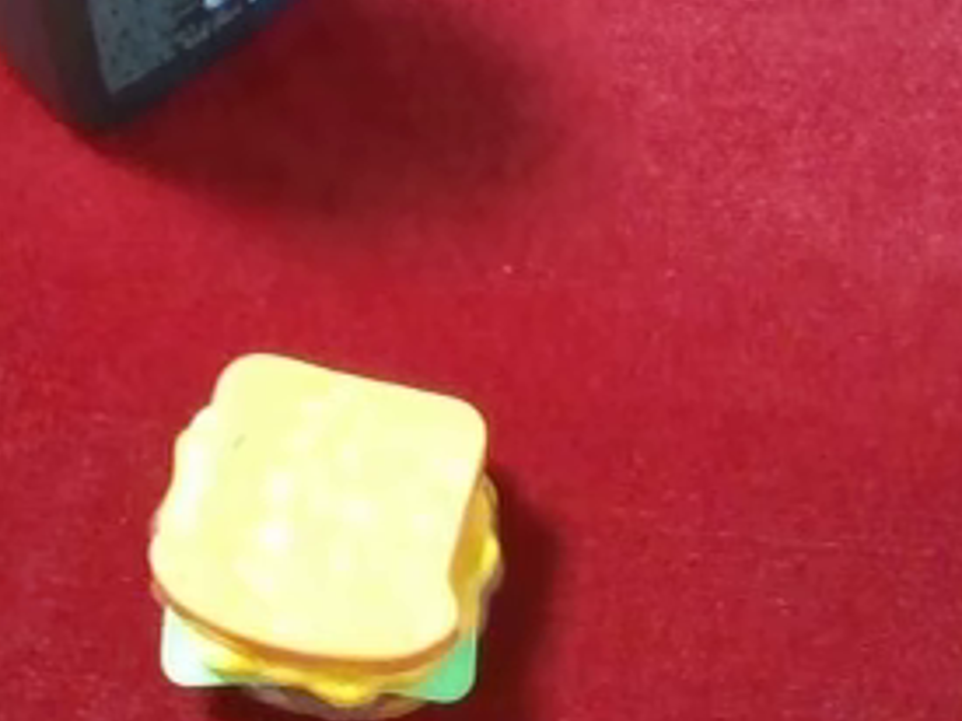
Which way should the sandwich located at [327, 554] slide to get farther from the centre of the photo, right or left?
left
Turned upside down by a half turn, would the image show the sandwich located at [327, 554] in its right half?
yes
